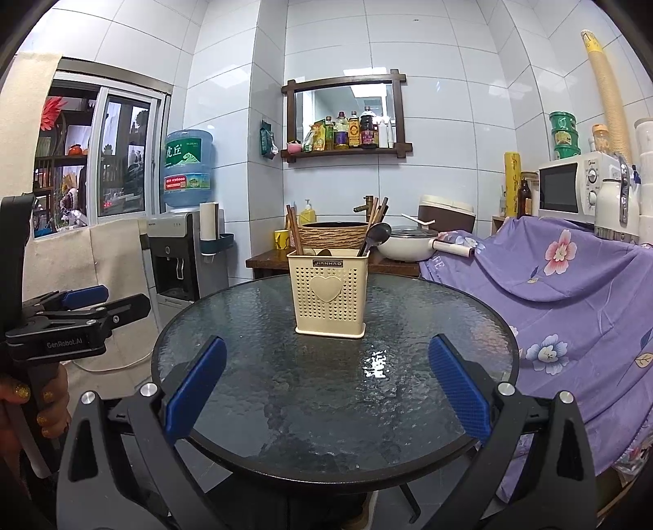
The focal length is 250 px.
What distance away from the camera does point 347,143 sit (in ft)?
4.270

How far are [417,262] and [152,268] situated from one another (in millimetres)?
1307

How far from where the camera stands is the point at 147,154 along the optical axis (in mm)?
1019

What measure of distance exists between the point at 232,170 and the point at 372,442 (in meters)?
1.276

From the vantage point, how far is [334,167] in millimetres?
1431

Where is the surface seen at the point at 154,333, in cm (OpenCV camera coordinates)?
(-94.8, 38.6, 110.9)

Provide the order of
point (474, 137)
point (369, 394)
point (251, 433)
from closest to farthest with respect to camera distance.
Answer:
point (251, 433) < point (369, 394) < point (474, 137)

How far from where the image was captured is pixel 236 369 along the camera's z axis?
35.9 centimetres

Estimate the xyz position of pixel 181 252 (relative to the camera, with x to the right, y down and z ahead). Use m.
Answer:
(-0.662, -0.051, 1.015)

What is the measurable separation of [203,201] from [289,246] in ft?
1.835

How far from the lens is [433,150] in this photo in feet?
4.114

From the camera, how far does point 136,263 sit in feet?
3.318

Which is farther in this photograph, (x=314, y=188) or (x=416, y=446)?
(x=314, y=188)

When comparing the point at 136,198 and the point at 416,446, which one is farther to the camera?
the point at 136,198

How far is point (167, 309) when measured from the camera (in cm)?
111.7

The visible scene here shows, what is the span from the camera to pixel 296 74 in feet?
4.392

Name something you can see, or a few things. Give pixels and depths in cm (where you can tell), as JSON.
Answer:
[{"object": "dark spoon", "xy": [378, 235], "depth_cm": 44.9}, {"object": "round glass counter", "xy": [253, 367]}, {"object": "cream utensil holder", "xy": [331, 294], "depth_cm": 44.6}]

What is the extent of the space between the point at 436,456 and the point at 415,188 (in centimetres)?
137.2
